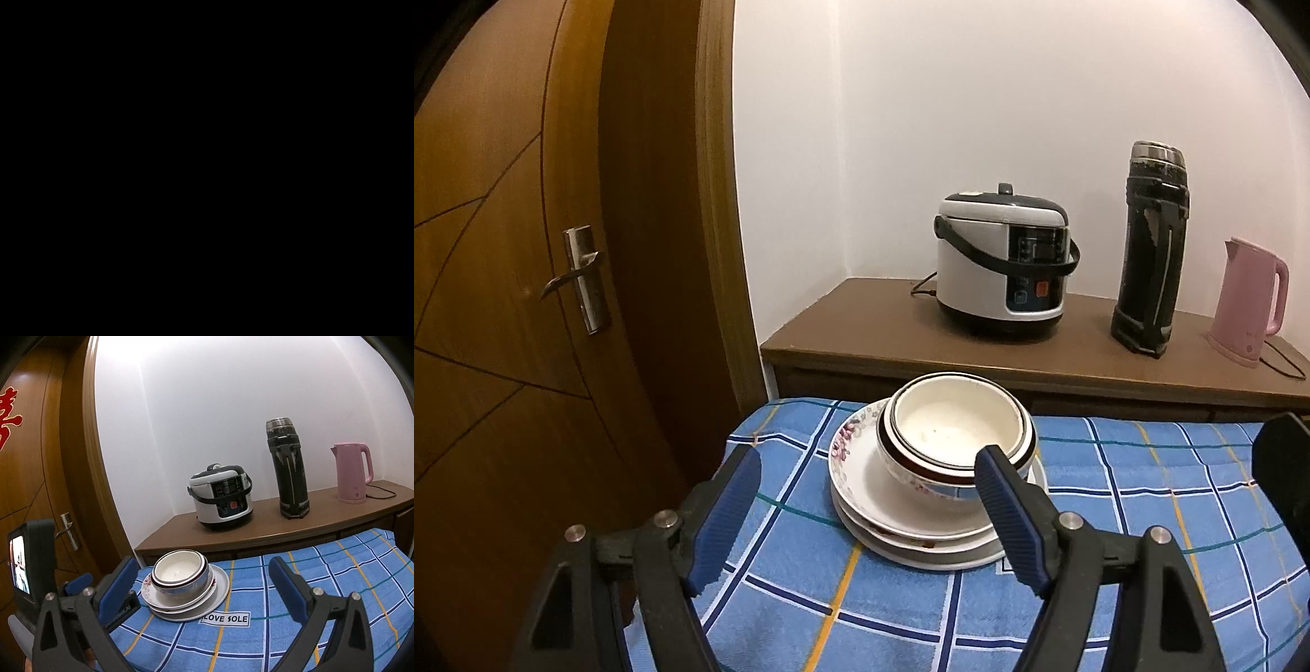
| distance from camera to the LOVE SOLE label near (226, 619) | 24.8 centimeters |
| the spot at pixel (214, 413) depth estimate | 70.3 centimeters |
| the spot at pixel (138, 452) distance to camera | 66.6 centimeters |
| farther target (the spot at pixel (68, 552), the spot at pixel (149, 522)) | the spot at pixel (149, 522) |
